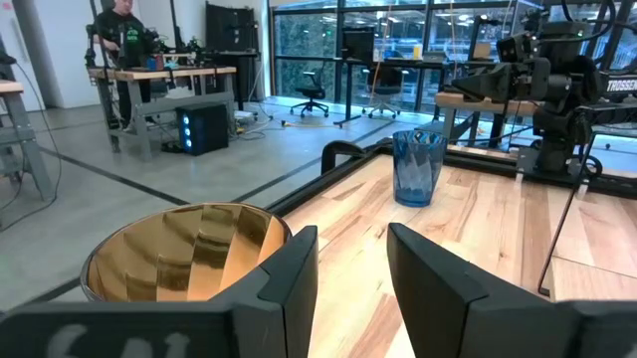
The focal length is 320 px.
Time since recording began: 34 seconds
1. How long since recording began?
It has been 34 seconds since recording began.
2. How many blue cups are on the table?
Just one
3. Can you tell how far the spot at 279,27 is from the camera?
18.4 ft
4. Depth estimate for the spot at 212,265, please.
0.6 ft
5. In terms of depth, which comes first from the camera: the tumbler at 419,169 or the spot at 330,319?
the spot at 330,319
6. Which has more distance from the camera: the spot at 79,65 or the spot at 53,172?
the spot at 79,65
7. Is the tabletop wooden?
Yes, it's wooden.
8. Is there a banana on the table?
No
